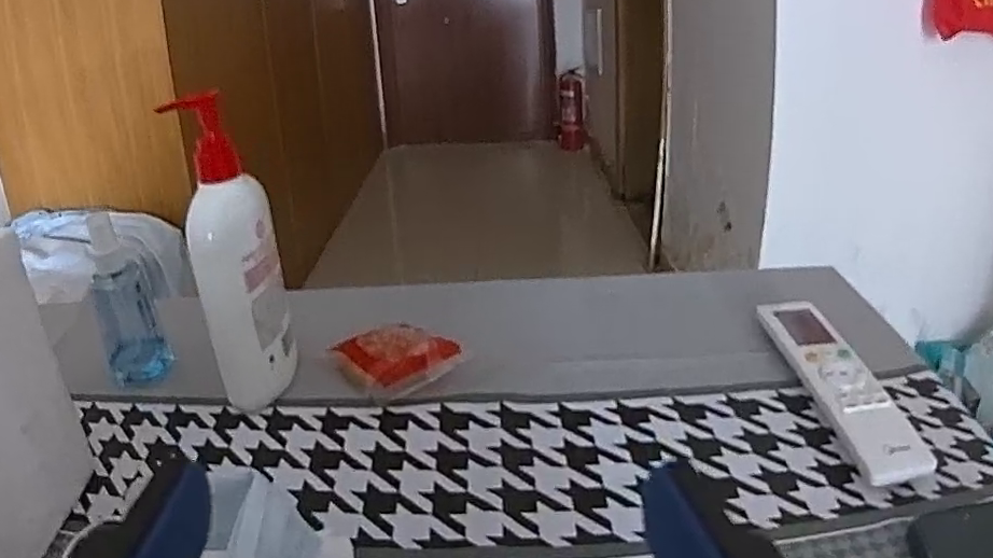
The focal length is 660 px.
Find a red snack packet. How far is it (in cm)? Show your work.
Pixel: (391, 362)
Edges: (349, 380), (437, 336)
Size in pixels = √((437 - 349)² + (380 - 336)²) = 98 px
Actual size ≈ 6.3 cm
Depth = focal length · actual size / size in pixels = 660 · 6.3 / 98 = 42.4 cm
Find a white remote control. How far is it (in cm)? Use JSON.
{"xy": [882, 440], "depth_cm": 29.5}
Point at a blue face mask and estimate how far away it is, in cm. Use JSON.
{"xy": [271, 546], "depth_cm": 25.3}
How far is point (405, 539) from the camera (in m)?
0.308
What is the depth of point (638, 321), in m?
0.470
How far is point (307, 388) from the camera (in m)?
0.432
